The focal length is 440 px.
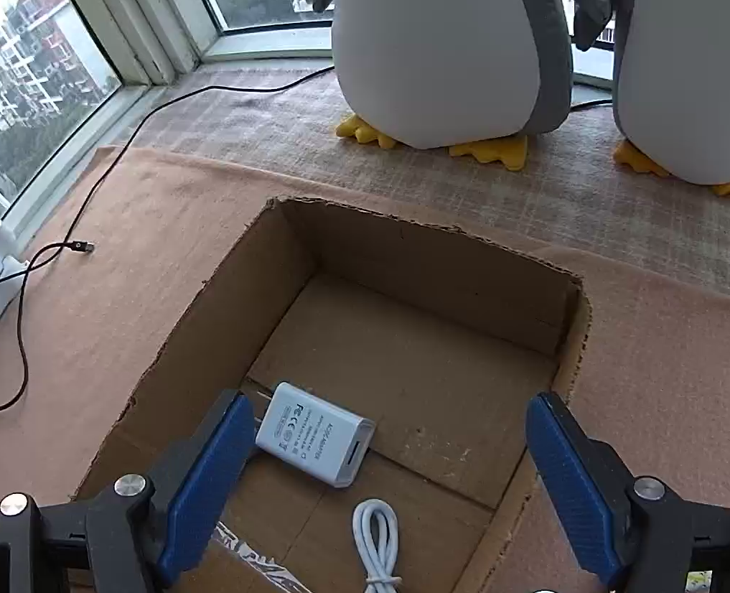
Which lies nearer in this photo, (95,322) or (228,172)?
(95,322)

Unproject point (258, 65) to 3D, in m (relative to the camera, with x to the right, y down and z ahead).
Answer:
(-0.130, -0.273, 0.467)

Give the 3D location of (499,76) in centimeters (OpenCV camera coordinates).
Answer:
(8.2, -13.6, 24.2)

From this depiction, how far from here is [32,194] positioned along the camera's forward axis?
441mm

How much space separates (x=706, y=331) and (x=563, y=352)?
96mm

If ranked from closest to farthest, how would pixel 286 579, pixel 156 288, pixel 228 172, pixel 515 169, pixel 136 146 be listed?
pixel 286 579 → pixel 515 169 → pixel 156 288 → pixel 228 172 → pixel 136 146

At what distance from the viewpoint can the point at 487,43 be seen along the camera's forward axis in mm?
226

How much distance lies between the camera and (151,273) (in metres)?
0.33

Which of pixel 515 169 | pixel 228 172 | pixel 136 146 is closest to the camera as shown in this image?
pixel 515 169

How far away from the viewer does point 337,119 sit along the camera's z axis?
36.7cm

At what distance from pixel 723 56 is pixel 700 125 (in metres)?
0.05

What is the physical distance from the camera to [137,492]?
0.07 m

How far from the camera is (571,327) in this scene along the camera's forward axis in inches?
6.88

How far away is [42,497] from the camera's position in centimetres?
24.5

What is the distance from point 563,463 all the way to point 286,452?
142mm

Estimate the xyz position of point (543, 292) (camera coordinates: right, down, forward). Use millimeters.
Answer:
(75, -1, 178)

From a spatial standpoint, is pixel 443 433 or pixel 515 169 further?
pixel 515 169

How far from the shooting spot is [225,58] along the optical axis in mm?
496

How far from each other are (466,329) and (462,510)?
0.09 meters

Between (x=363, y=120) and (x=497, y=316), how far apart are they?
0.650 ft

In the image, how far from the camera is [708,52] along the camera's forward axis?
16.0 centimetres

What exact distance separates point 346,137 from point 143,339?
22.5 cm
